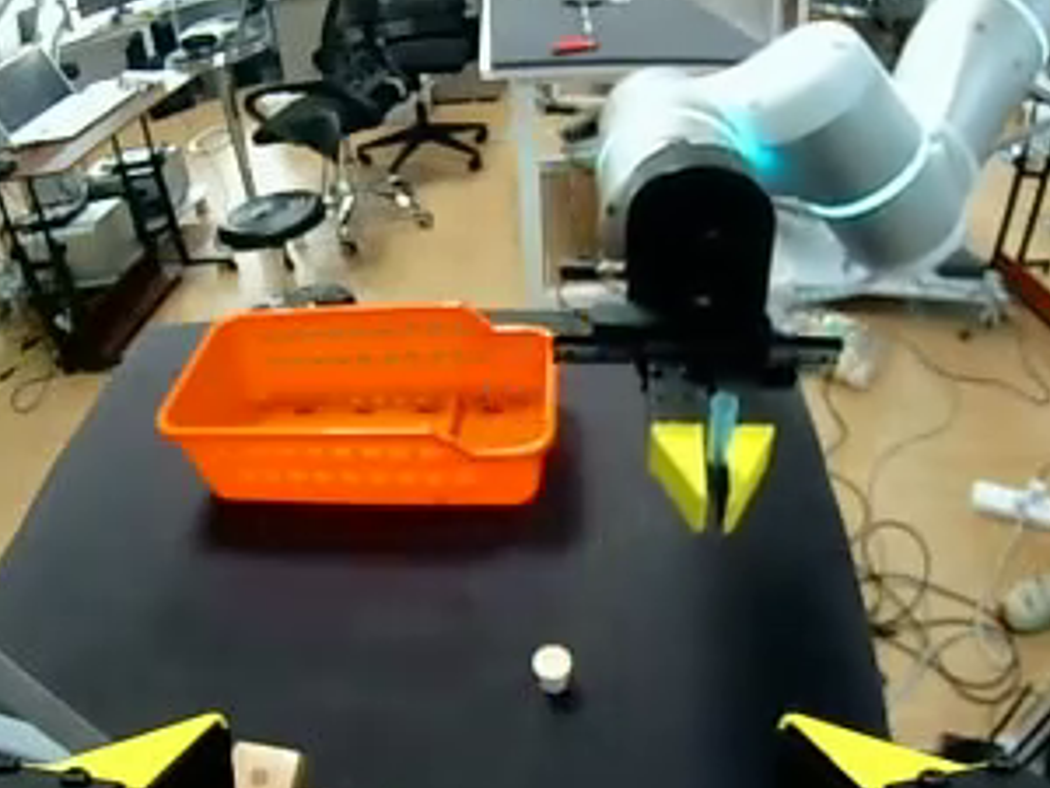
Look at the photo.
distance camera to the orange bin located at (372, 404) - 64.4 centimeters
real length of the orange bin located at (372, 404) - 32.0 centimeters
